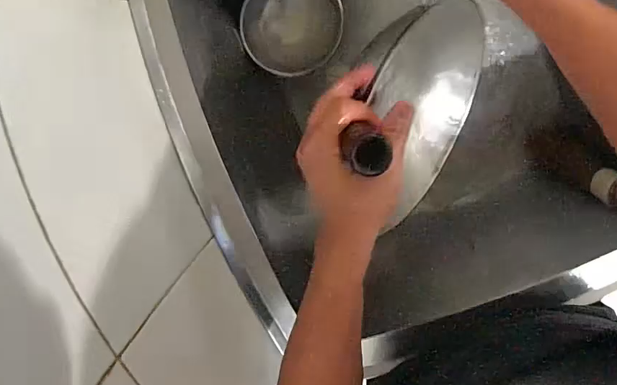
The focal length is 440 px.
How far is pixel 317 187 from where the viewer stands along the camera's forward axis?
378 mm

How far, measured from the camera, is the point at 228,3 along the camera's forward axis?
2.060 ft

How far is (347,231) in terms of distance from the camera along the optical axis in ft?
1.208

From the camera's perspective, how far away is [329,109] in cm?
37.5

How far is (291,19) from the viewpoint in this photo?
2.289ft

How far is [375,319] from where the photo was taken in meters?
0.775

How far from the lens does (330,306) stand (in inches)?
15.08
